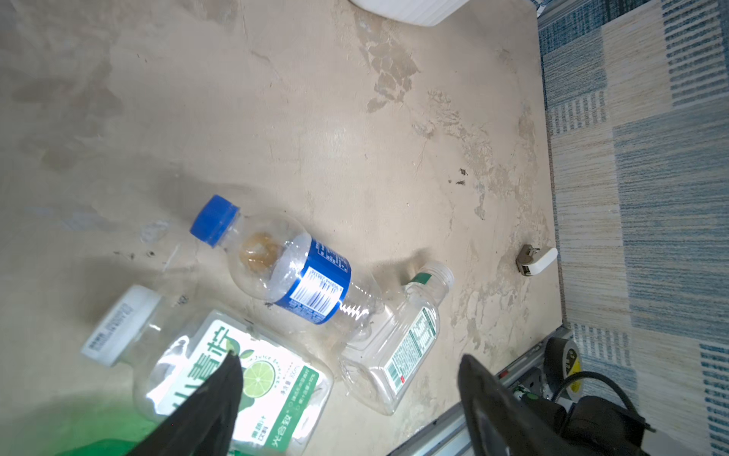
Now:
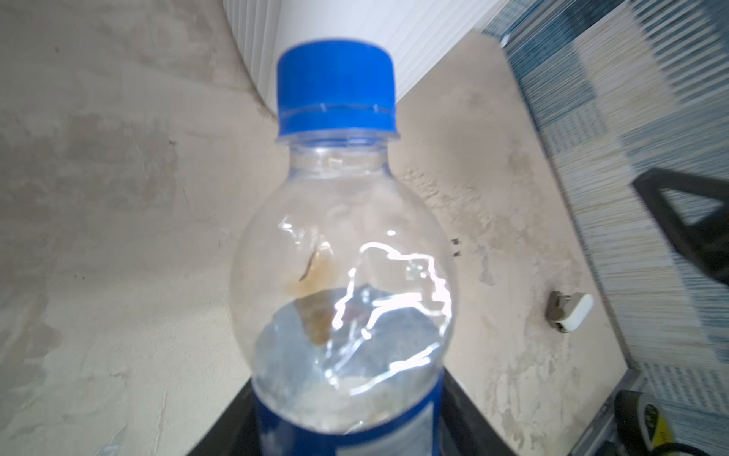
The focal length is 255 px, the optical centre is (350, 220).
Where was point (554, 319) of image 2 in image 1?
[522, 263]
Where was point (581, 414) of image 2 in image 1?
[522, 342]
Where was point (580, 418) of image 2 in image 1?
[521, 345]
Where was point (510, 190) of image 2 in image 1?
[513, 148]
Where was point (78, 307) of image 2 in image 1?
[139, 87]
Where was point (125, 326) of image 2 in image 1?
[181, 122]
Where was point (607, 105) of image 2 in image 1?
[612, 96]
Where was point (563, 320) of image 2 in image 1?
[530, 265]
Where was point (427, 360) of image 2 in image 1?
moved
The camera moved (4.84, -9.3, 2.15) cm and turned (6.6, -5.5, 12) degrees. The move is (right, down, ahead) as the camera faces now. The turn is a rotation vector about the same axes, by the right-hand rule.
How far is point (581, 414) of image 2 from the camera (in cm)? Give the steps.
Same point in image 1: (522, 342)
Lens distortion: small, but non-square pixels can throw off triangulation
Estimated depth ≈ 39.3 cm
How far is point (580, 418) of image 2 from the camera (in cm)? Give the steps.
Same point in image 1: (521, 345)
Lens distortion: small, but non-square pixels can throw off triangulation
Estimated depth ≈ 39.0 cm
